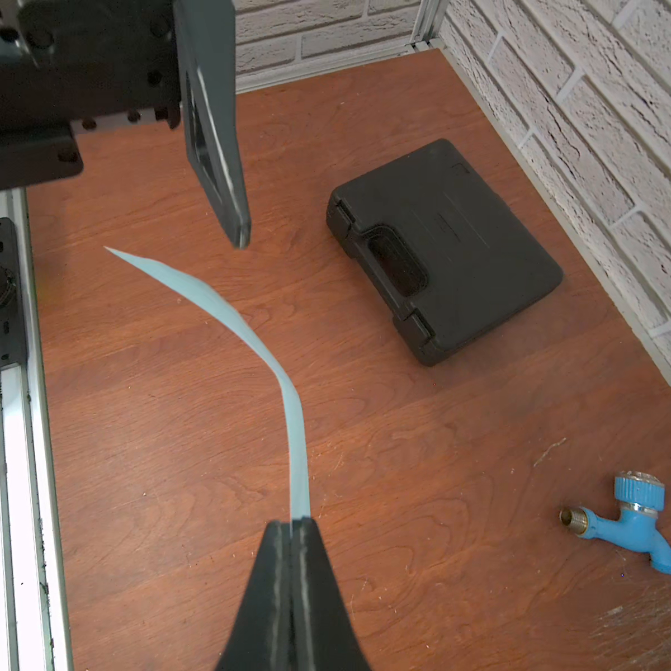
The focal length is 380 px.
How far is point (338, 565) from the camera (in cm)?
38.3
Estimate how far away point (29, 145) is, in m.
0.158
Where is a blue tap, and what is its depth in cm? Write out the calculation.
Location: (629, 522)
Edge pixels: (618, 546), (648, 474)
Span in pixels = sqrt((648 - 618)^2 + (546 - 474)^2) = 78 px
Physical span: about 7.5 cm
Distance from the camera = focal length * physical span / span in pixels = 380 * 7.5 / 78 = 36.5 cm
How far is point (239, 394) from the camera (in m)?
0.439
